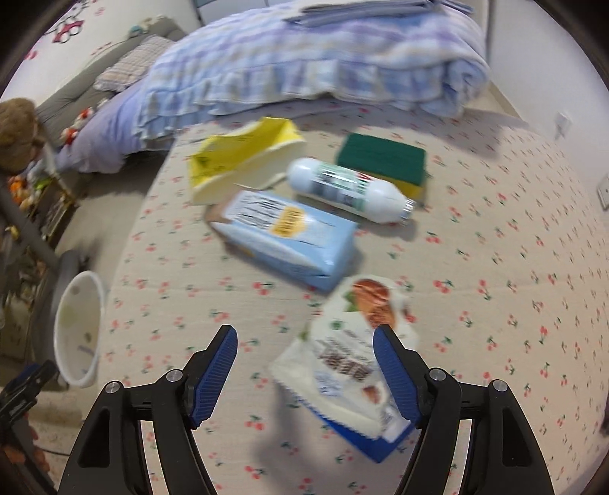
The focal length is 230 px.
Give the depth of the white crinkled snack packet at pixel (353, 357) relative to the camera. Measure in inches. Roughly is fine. 5 in
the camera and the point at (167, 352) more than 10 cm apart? Yes
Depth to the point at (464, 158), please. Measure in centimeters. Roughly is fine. 22 cm
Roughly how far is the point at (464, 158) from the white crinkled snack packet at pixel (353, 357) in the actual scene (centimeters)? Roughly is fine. 28 cm
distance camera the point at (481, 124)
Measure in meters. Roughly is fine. 0.25 m
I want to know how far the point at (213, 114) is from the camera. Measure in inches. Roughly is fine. 12 in
